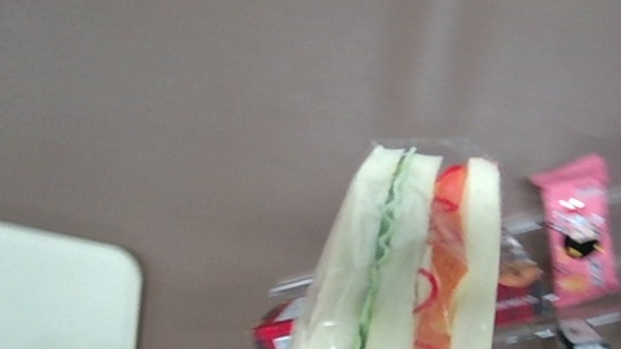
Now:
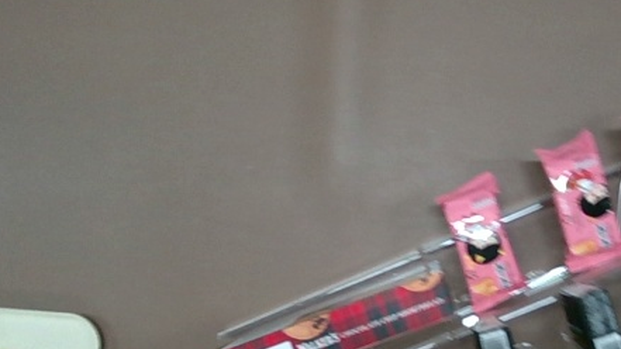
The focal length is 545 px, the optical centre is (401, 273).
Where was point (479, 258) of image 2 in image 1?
[573, 251]
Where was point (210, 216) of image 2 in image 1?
[272, 157]
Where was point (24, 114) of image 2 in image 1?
[67, 12]
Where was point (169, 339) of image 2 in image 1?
[216, 286]
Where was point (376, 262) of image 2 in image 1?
hidden
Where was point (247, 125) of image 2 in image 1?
[324, 59]
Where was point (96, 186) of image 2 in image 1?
[146, 107]
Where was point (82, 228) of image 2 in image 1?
[128, 153]
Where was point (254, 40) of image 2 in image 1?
out of view
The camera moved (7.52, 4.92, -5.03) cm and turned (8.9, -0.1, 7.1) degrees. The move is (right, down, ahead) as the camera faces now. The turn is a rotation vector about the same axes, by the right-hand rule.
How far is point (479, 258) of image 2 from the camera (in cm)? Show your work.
Match in image 1: (573, 251)
Lens distortion: small
With the camera's turn undone = (573, 251) rotated by (-8.9, 0.1, -7.1) degrees = (576, 314)
Shift in x = 576 - 479 = 97 px
Pixels from centre = 576 - 401 = 175 px
Depth = (focal length * move right - pixels from centre * move ahead) / shift = (545 * 7.52 - 175 * (-5.03)) / 97 = (4098.4 - (-880.25)) / 97 = 4978.65 / 97 = 51.3 cm
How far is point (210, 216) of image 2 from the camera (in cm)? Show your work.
Match in image 1: (272, 157)
Lens distortion: small
With the camera's turn undone = (272, 157) rotated by (-8.9, 0.1, -7.1) degrees = (267, 259)
Shift in x = 267 - 210 = 57 px
Pixels from centre = 267 - 401 = -134 px
Depth = (focal length * move right - pixels from centre * move ahead) / shift = (545 * 7.52 - (-134) * (-5.03)) / 57 = (4098.4 - 674.02) / 57 = 3424.38 / 57 = 60.1 cm
